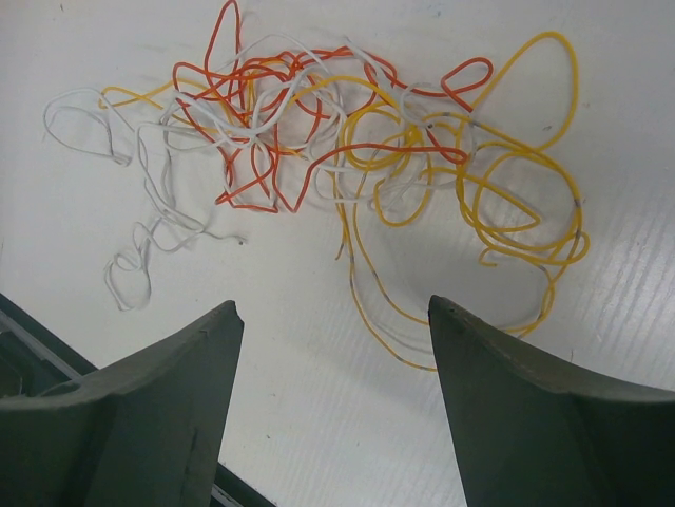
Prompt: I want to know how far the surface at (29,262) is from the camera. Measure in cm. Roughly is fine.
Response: Approx. 38 centimetres

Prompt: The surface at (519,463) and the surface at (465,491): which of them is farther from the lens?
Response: The surface at (465,491)

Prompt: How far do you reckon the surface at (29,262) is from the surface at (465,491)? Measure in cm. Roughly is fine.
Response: Approx. 42 centimetres

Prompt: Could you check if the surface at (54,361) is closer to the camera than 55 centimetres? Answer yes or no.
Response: Yes

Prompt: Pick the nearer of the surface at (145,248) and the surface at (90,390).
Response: The surface at (90,390)

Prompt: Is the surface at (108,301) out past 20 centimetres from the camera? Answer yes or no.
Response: Yes

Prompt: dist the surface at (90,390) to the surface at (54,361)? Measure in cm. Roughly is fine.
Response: Approx. 37 centimetres

